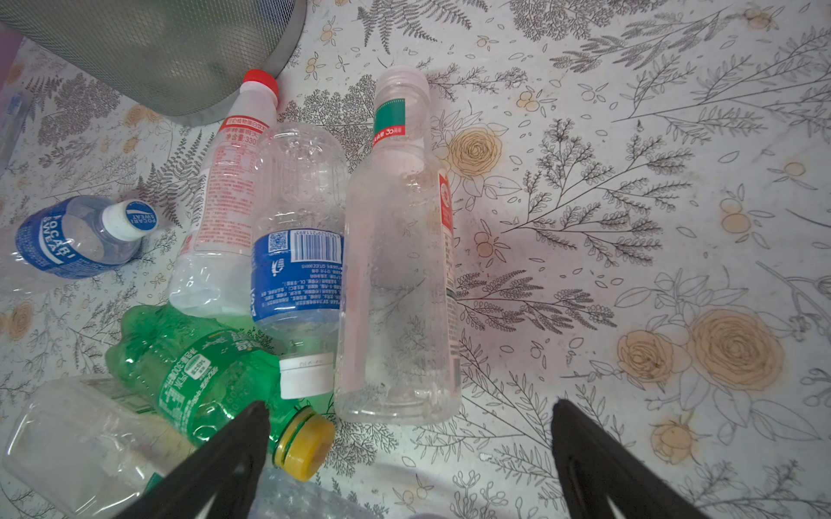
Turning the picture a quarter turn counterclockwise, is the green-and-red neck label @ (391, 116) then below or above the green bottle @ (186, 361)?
Above.
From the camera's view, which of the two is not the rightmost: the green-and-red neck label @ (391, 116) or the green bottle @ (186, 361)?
The green bottle.
